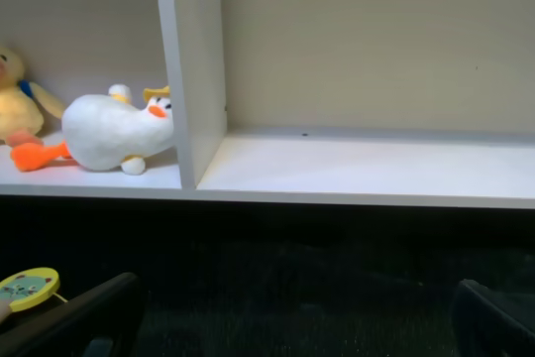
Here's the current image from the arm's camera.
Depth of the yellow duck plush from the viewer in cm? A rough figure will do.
38
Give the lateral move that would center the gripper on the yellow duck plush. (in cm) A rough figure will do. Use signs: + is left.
34
